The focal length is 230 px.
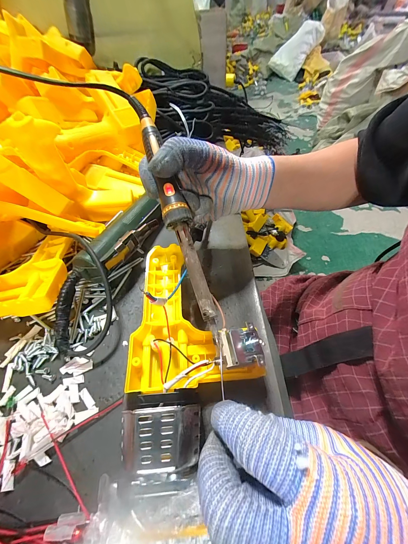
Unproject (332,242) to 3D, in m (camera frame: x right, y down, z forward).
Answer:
(0.771, -0.179, 1.365)

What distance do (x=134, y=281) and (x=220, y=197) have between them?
146mm

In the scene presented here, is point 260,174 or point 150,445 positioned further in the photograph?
point 260,174

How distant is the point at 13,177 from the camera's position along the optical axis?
0.797 ft

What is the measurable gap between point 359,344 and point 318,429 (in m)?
0.16

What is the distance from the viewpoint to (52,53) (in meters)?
0.40

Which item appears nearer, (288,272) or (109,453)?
(109,453)

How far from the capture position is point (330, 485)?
0.302 ft

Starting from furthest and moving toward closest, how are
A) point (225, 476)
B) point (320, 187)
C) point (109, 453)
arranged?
point (320, 187) → point (109, 453) → point (225, 476)

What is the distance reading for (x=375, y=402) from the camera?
8.81 inches

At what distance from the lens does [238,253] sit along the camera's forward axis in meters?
0.31

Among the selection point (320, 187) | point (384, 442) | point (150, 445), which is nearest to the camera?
point (150, 445)

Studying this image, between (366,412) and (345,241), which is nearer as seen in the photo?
(366,412)

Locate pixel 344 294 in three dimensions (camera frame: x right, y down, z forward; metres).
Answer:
(0.186, 0.030, 0.301)

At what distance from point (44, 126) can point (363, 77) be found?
2.75 metres

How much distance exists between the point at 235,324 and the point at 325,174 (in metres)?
0.21

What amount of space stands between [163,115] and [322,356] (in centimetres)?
51.2

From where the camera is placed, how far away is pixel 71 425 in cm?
19.3

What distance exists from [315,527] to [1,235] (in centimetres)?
39.7

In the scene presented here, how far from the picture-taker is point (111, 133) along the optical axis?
1.239ft

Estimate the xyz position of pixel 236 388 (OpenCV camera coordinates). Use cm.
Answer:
(3.1, 10.8, 21.0)

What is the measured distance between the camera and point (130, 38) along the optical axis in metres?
0.52

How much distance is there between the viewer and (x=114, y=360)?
0.23 metres
